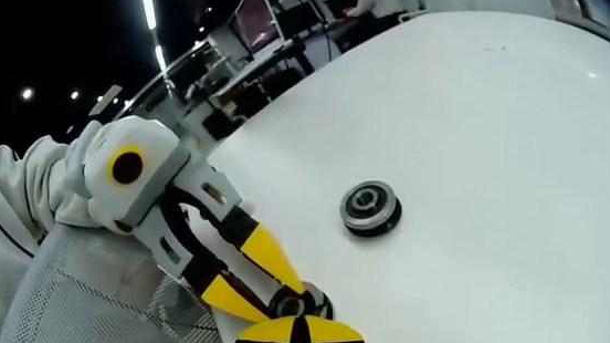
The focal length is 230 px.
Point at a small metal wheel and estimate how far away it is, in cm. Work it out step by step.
Location: (371, 209)
Edge pixels: (345, 225), (395, 194)
Apparent span = sqrt((395 - 345)^2 + (225 - 194)^2) = 59 px
True span ≈ 4.1 cm
Distance from the camera = focal length * true span / apparent span = 230 * 4.1 / 59 = 16.0 cm
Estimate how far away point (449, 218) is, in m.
0.136
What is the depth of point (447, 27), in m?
0.439
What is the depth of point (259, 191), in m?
0.285
